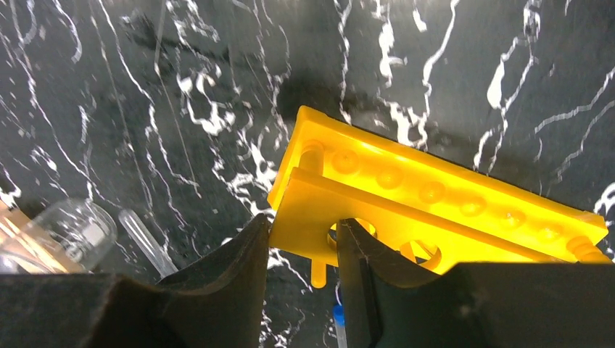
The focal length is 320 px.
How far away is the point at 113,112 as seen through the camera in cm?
21.4

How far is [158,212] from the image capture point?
0.833 feet

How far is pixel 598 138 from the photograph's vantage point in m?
0.203

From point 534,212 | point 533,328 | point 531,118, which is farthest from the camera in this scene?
point 531,118

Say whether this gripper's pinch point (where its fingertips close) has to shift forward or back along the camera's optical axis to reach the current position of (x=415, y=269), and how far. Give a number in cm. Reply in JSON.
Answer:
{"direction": "back", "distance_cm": 7.1}

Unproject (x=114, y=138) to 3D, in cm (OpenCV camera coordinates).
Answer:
(-13.9, -2.8, 22.4)

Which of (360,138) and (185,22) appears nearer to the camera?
(360,138)

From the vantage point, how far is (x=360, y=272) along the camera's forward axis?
83 mm

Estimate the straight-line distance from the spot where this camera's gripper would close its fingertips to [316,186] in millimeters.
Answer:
24

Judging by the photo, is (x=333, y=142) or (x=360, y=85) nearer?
(x=333, y=142)

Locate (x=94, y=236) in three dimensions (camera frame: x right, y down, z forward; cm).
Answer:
(-17.6, 4.9, 25.7)

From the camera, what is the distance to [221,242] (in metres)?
0.265

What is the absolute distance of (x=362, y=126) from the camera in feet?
0.684

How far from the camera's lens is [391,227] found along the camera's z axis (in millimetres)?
141

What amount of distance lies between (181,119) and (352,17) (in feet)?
0.419

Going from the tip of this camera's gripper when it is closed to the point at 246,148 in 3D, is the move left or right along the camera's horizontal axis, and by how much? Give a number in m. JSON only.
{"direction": "left", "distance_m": 0.035}

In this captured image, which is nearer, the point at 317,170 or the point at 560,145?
the point at 317,170

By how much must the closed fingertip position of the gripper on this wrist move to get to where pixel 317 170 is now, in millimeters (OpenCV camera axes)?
(12, -21, 0)

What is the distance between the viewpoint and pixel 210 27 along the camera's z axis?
7.27 inches

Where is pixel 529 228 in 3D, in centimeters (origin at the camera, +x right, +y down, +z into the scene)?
(12.0, 2.8, 16.9)

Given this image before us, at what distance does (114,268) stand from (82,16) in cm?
21.3

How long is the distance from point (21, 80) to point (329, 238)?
229 millimetres

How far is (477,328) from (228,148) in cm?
20.6

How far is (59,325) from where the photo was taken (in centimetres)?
3.0

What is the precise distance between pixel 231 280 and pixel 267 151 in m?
0.156

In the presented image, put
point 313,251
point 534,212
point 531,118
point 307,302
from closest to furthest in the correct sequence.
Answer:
point 313,251
point 534,212
point 531,118
point 307,302

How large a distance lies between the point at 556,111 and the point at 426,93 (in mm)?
84
